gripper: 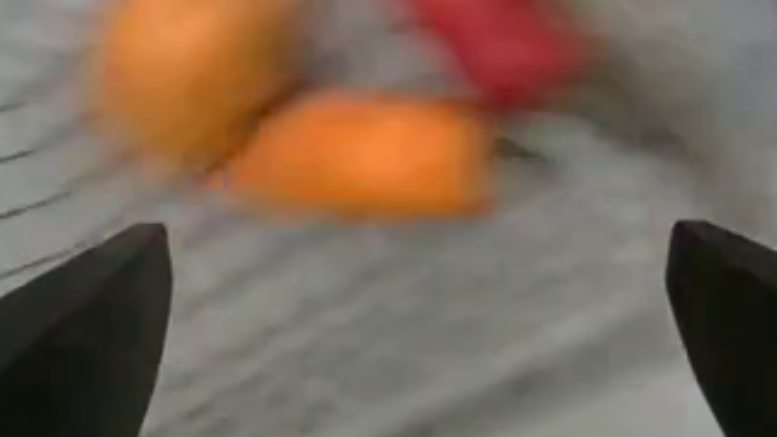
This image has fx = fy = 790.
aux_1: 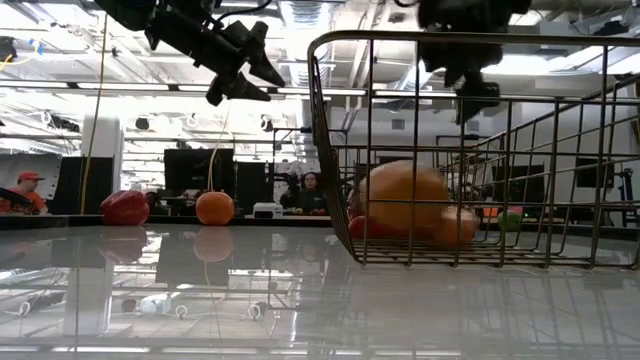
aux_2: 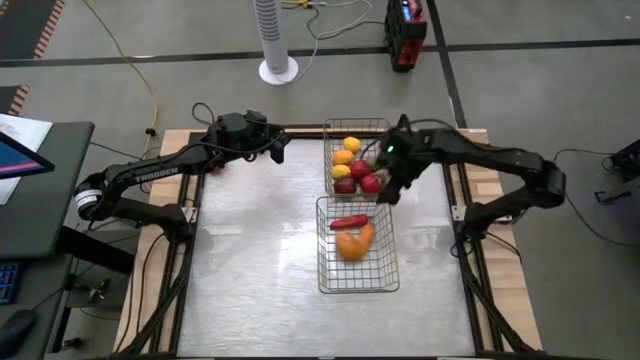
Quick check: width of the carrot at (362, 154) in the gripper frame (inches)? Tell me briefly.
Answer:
It measures about 1.7 inches.
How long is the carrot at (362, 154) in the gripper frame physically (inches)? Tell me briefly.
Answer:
3.3 inches or so.
